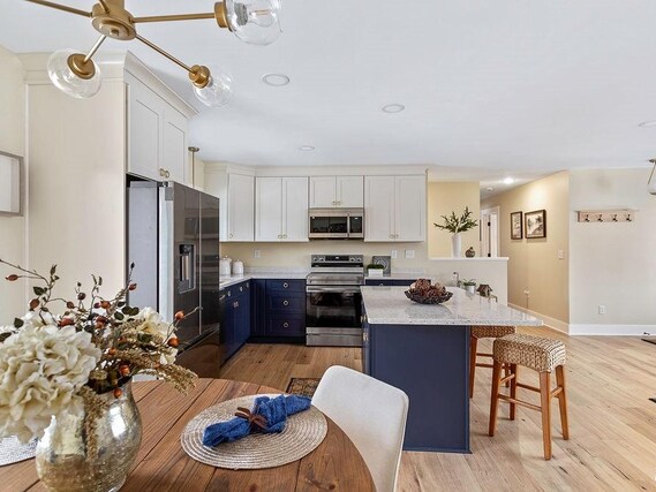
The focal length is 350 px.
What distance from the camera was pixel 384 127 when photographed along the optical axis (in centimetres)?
319

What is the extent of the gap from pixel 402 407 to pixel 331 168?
4.05 metres

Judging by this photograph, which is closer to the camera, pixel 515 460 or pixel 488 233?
pixel 515 460

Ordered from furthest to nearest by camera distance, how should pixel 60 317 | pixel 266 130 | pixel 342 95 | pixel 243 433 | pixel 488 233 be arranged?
pixel 488 233 > pixel 266 130 > pixel 342 95 > pixel 243 433 > pixel 60 317

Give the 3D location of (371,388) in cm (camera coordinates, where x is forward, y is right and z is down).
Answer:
(112, 14, 46)

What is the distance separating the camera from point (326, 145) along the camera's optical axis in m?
3.79

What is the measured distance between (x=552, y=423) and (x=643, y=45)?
95.6 inches

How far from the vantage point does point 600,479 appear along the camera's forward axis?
1889 millimetres

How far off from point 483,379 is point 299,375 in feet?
5.72

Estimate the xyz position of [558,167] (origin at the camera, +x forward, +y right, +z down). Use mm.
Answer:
(4755, 3164, -1075)

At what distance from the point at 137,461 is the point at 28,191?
2019 millimetres

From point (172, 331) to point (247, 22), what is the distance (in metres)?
0.79

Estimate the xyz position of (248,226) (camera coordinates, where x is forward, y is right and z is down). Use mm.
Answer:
(4764, -1077, -266)

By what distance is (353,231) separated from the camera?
184 inches

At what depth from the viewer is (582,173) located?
4.83 m

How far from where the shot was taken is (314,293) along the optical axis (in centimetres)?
429

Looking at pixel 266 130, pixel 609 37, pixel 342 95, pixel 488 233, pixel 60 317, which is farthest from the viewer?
pixel 488 233

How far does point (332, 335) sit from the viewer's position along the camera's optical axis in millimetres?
4324

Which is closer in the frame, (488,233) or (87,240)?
(87,240)

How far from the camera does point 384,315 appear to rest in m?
1.99

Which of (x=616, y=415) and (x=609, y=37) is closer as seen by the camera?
(x=609, y=37)

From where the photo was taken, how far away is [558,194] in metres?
5.07

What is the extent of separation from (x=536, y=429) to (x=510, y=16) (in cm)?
254
